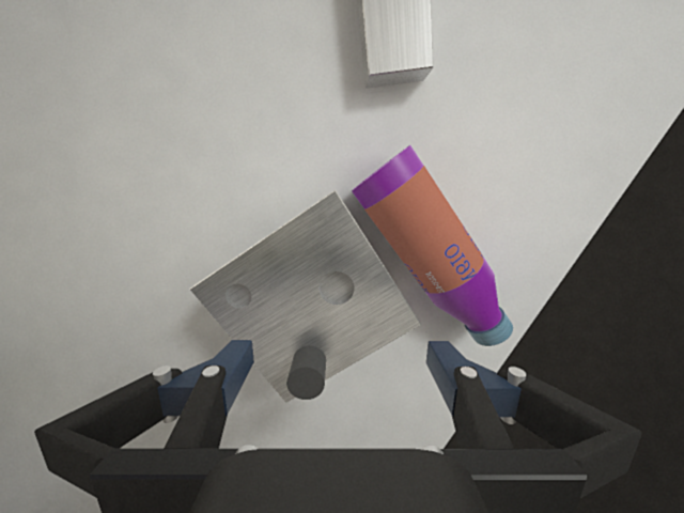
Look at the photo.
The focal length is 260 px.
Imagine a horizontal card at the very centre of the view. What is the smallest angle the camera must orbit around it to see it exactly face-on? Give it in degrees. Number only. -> 13
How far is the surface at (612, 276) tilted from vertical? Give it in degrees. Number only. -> 0
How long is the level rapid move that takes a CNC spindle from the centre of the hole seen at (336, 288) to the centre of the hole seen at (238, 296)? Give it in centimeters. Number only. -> 5.3
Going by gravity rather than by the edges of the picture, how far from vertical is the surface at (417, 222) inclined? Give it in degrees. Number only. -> 80
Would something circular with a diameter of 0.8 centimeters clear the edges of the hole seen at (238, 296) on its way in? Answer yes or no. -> yes
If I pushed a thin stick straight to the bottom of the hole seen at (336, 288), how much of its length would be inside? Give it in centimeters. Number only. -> 0.5
